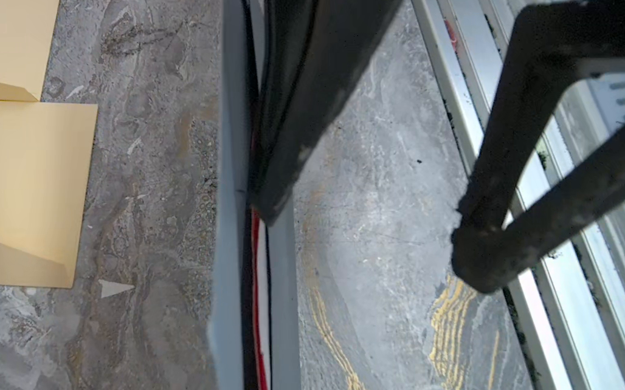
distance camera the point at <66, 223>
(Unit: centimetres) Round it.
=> 22 cm
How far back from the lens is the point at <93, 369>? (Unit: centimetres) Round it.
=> 20 cm
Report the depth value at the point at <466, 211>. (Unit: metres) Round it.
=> 0.12 m
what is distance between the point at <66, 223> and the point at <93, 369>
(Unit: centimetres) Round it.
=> 8 cm
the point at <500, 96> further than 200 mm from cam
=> no
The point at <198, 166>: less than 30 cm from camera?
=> yes
